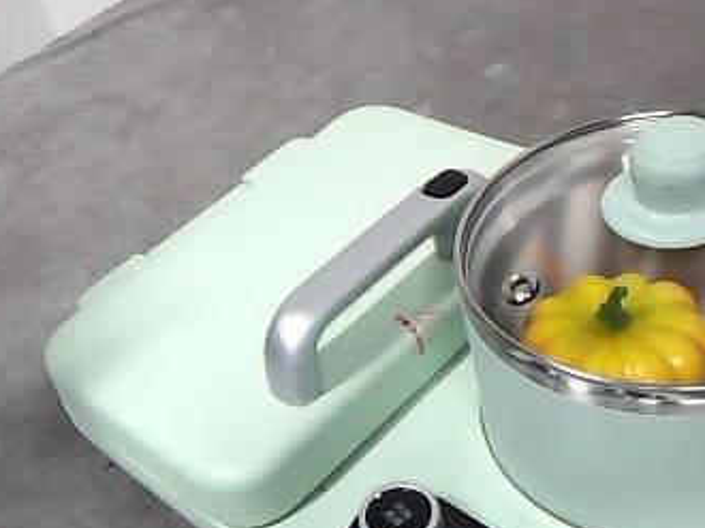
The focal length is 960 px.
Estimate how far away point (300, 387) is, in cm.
40.4
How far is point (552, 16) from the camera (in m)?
0.77
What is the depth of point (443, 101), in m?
0.72
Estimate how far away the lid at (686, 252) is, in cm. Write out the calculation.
Physical size ≈ 10.1 cm
Opposite edges: (686, 114), (686, 405)
Size in pixels = 405 - 114 = 291 px
Distance = focal length × physical size / size in pixels = 960 × 10.1 / 291 = 33.3 cm
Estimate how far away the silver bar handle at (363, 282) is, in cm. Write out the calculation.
Physical size ≈ 13.1 cm
Opposite edges: (270, 381), (470, 171)
Size in pixels = √((470 - 270)² + (381 - 171)²) = 290 px
Distance = focal length × physical size / size in pixels = 960 × 13.1 / 290 = 43.4 cm
